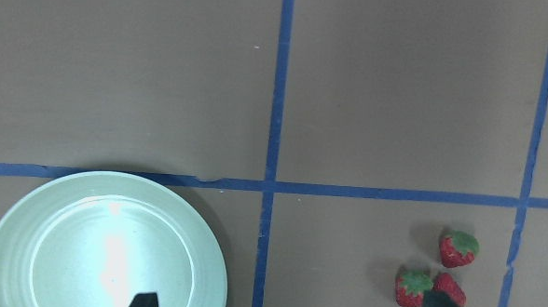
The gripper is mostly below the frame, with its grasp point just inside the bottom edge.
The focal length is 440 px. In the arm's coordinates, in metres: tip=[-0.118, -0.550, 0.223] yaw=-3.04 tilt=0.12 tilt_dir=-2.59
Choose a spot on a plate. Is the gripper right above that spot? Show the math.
Plate: at (94, 239)
Spot straight below the gripper: (248, 204)
Error right in the image ≈ -0.131 m
Error up in the image ≈ -0.026 m
Image right, in the arm's axes = (cos(yaw), sin(yaw)) = (cos(-3.04), sin(-3.04)) = (-0.995, -0.101)
Image up, in the arm's axes = (-sin(yaw), cos(yaw)) = (0.101, -0.995)
Move = error right × image right + error up × image up = -0.131 × (-0.995, -0.101) + (-0.026) × (0.101, -0.995) = (0.128, 0.039) m
New position = tip + move = (-0.118, -0.550) + (0.128, 0.039) = (0.010, -0.511) m
Distance to move = √(0.128² + 0.039²) = 0.134 m
Lined up (within 0.02 m)? 0.134 ≥ 0.02, so no
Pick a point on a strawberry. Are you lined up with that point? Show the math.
Strawberry: at (413, 283)
Spot straight below the gripper: (248, 204)
Error right in the image ≈ 0.143 m
Error up in the image ≈ -0.071 m
Image right, in the arm's axes = (cos(yaw), sin(yaw)) = (cos(-3.04), sin(-3.04)) = (-0.995, -0.101)
Image up, in the arm's axes = (-sin(yaw), cos(yaw)) = (0.101, -0.995)
Move = error right × image right + error up × image up = 0.143 × (-0.995, -0.101) + (-0.071) × (0.101, -0.995) = (-0.149, 0.056) m
New position = tip + move = (-0.118, -0.550) + (-0.149, 0.056) = (-0.267, -0.494) m
Distance to move = √((-0.149)² + 0.056²) = 0.159 m
Lined up (within 0.02 m)? 0.159 ≥ 0.02, so no
